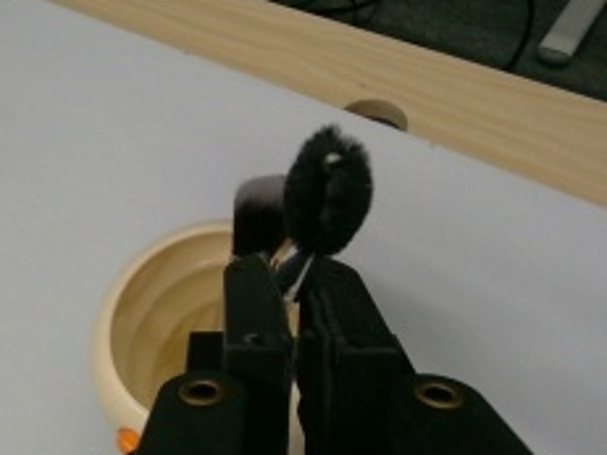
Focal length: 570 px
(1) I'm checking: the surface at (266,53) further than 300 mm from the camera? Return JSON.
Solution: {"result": true}
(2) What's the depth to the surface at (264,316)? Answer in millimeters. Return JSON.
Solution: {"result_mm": 87}
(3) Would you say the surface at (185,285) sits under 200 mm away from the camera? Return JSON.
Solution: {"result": false}
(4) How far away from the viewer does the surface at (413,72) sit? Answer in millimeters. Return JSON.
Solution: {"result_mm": 435}
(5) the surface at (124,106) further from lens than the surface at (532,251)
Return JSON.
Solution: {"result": true}
